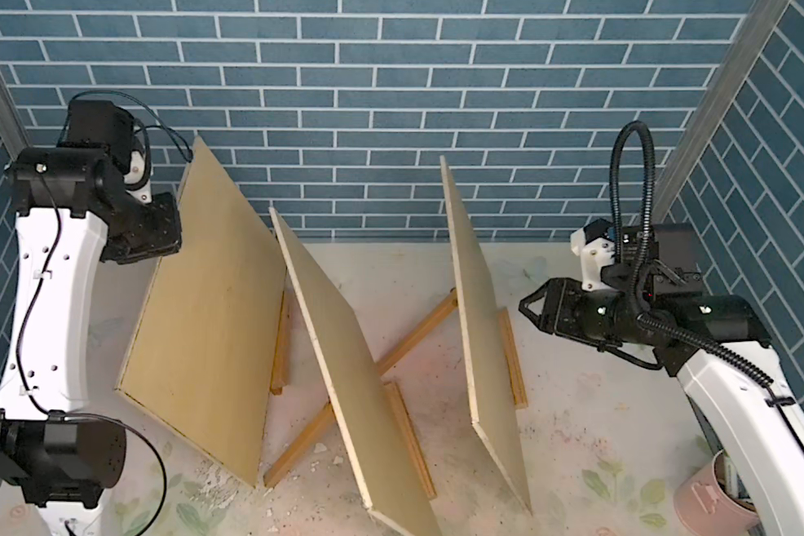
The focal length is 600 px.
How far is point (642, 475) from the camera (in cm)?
92.8
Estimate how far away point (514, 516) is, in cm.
88.6
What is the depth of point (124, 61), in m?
0.964
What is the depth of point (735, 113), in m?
0.984
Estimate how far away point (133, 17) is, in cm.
91.7
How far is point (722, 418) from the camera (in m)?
0.502
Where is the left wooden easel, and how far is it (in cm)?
(280, 369), 96.7 cm
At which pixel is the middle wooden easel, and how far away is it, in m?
(284, 373), 0.963 m
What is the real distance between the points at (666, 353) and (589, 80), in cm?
62.2
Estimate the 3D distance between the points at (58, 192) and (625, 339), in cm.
57.8
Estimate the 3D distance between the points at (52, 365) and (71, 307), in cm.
5.0
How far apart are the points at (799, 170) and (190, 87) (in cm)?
92.8
